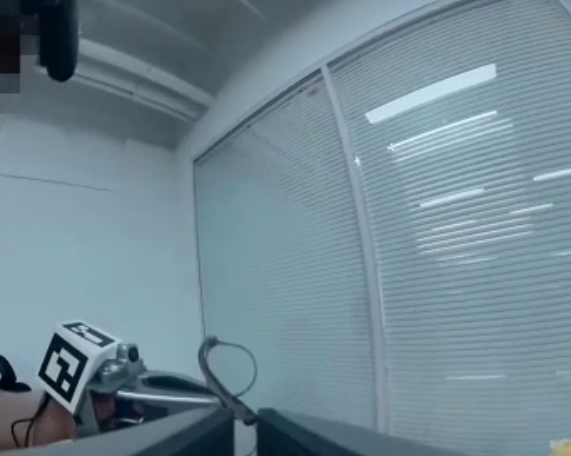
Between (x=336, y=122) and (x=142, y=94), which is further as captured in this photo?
(x=142, y=94)

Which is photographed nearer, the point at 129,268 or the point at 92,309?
the point at 92,309

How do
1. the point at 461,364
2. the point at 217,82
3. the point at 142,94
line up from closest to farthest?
1. the point at 461,364
2. the point at 142,94
3. the point at 217,82

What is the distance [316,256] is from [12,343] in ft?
5.299

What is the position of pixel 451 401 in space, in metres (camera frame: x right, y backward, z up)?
(0.572, -0.643, -0.526)

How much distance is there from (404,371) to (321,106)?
45.20 inches

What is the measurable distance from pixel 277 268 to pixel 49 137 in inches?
67.60

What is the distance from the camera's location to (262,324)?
1154mm

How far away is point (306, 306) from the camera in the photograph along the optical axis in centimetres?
103.9

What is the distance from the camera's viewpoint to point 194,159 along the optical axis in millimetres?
1736

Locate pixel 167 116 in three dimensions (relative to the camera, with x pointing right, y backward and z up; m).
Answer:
(-0.992, -2.063, 1.028)

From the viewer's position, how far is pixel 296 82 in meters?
1.256

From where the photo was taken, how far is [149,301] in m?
1.442

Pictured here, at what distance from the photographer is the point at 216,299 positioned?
1389 mm

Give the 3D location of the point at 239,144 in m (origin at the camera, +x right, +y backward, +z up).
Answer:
(-0.258, -1.477, 0.496)

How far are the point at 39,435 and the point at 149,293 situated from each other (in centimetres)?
147.1

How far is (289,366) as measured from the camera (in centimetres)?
102.2

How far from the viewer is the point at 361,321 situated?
2.921 feet

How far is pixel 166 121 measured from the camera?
2034mm

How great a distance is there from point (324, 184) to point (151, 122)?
165.6cm

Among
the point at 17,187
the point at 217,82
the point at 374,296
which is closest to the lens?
the point at 374,296

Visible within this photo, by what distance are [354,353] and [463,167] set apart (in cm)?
75.2

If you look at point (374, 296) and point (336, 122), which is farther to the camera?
point (336, 122)
